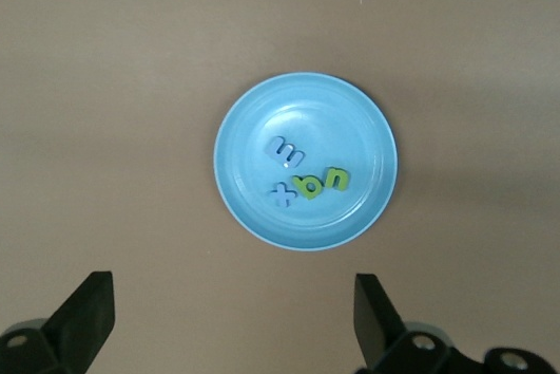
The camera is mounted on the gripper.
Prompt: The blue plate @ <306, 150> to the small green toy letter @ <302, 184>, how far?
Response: 39 millimeters.

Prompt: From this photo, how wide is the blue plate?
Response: 198 millimeters.

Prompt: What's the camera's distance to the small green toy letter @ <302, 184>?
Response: 464 millimeters.

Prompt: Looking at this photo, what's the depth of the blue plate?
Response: 463 millimeters.

